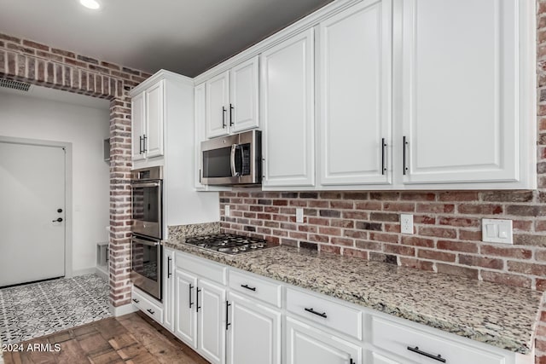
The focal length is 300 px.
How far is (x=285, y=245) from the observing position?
246cm

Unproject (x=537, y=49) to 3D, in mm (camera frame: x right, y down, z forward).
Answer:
(1210, -610, 1376)

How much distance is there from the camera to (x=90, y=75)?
3.05m

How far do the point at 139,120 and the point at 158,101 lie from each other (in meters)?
0.44

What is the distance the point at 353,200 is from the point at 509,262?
35.0 inches

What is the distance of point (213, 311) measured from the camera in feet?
7.17

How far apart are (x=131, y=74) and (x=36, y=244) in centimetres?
302

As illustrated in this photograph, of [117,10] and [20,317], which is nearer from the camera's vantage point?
[117,10]

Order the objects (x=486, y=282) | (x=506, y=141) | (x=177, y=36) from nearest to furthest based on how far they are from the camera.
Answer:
(x=506, y=141)
(x=486, y=282)
(x=177, y=36)

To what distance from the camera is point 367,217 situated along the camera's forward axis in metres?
1.99

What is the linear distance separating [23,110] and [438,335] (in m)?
5.50

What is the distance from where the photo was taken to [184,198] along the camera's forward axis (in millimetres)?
2916

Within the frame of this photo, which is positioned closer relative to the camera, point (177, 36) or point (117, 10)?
point (117, 10)

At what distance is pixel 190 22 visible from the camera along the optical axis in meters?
2.48

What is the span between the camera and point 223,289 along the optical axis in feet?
6.91

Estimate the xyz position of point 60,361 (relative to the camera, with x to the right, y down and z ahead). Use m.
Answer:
(-1.70, 1.45, 2.41)

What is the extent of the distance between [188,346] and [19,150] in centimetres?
385

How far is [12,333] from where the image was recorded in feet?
9.28

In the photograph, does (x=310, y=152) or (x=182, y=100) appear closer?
(x=310, y=152)

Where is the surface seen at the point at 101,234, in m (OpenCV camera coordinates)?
(-2.85, 0.88, 4.97)

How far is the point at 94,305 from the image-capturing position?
352cm

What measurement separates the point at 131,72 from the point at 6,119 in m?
2.31

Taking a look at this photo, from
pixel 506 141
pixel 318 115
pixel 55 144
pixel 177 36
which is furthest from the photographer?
pixel 55 144
